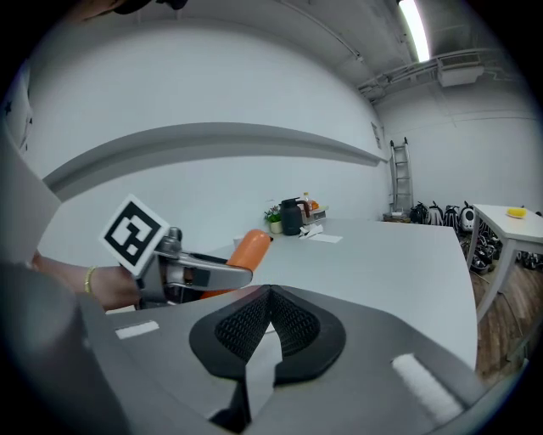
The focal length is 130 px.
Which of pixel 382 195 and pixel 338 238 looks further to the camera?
pixel 382 195

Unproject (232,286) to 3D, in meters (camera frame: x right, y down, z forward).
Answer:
(-0.050, 0.086, 0.147)

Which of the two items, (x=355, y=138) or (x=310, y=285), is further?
(x=355, y=138)

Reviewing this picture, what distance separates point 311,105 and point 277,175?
2.540 feet

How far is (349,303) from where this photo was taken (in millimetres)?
75

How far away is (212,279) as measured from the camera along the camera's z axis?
0.135 m

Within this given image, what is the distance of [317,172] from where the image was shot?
3.835 ft

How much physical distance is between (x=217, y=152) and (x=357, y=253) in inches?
35.98

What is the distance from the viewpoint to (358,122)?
1.410m

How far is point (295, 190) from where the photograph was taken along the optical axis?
41.01 inches

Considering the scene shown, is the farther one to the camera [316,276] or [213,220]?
[213,220]

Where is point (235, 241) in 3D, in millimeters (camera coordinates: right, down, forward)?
(-176, 112, 595)

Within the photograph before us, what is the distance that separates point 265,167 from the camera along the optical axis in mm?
900

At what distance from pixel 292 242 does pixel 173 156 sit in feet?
2.761

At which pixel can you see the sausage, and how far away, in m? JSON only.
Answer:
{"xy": [244, 254], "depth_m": 0.179}

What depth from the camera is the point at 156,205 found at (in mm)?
578

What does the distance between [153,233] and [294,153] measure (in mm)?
1135

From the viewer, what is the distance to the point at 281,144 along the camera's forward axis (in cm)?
95.9
